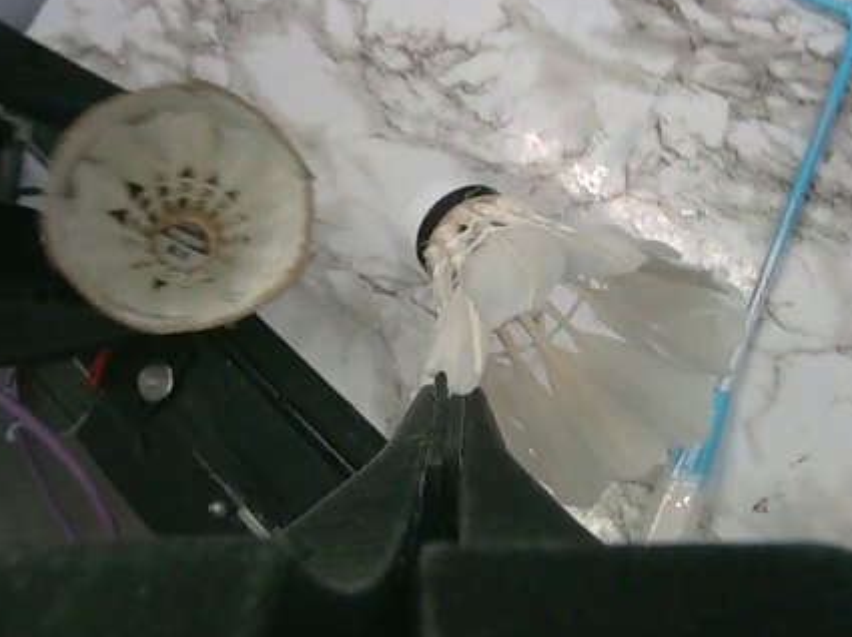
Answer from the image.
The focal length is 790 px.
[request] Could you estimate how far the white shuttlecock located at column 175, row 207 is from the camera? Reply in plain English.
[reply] Maybe 0.24 m.
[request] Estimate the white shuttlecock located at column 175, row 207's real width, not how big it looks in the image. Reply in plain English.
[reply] About 0.07 m across.
